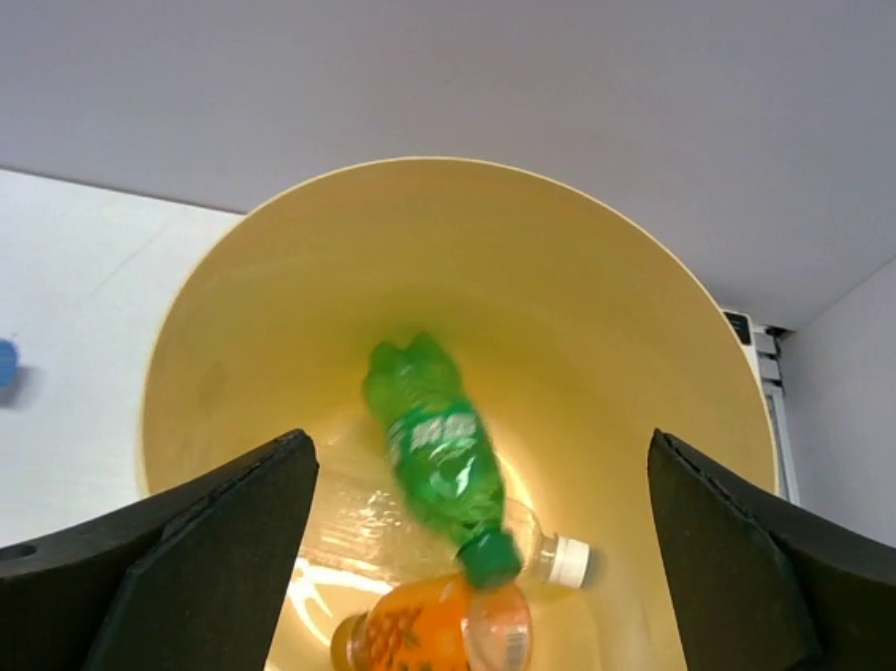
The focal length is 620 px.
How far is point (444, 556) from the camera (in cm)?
40.6
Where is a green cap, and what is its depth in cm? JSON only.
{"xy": [491, 557], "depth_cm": 31.0}
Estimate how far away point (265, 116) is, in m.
0.42
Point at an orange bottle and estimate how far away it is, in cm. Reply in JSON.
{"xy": [448, 621], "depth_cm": 29.7}
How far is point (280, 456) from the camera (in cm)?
12.9
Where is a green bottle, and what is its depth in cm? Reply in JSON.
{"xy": [437, 440], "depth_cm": 32.9}
